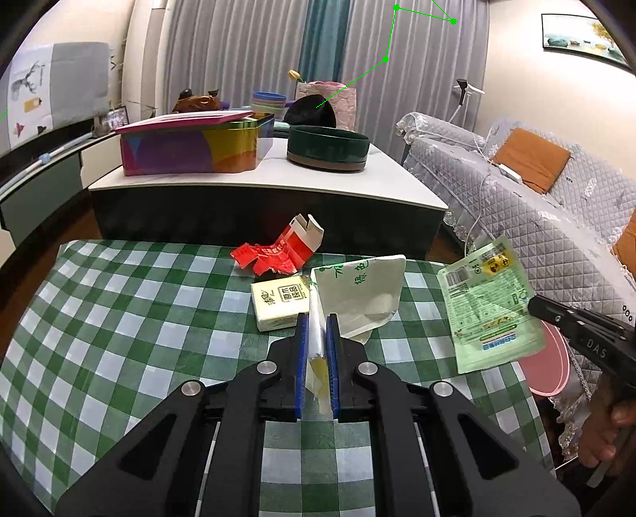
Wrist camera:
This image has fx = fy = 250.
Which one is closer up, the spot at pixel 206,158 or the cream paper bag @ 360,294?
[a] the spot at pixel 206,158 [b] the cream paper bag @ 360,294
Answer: [b] the cream paper bag @ 360,294
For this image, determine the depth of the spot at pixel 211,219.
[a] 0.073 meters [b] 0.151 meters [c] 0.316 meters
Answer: [c] 0.316 meters
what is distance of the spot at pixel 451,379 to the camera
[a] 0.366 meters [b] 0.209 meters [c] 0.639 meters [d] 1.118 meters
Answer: [b] 0.209 meters
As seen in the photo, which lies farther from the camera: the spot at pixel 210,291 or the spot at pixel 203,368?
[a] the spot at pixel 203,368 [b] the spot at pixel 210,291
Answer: [b] the spot at pixel 210,291
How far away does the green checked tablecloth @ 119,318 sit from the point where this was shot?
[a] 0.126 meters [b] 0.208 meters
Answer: [b] 0.208 meters
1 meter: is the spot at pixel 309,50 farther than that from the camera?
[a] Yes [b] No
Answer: [a] Yes
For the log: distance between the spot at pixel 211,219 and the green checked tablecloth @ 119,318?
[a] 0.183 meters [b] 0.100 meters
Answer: [a] 0.183 meters
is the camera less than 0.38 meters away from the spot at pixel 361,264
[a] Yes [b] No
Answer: [a] Yes
